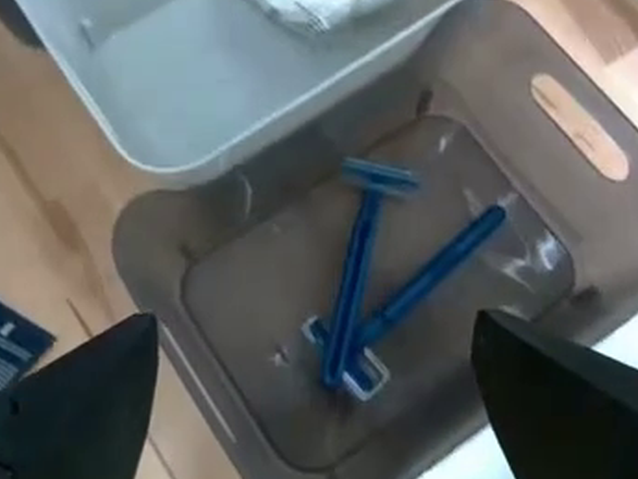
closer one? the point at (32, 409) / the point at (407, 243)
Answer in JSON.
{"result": "point at (32, 409)"}
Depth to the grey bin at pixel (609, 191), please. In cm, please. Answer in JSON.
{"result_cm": 26.9}
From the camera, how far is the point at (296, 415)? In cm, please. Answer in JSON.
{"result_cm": 27.8}
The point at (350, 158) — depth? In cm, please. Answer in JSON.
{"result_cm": 30.9}
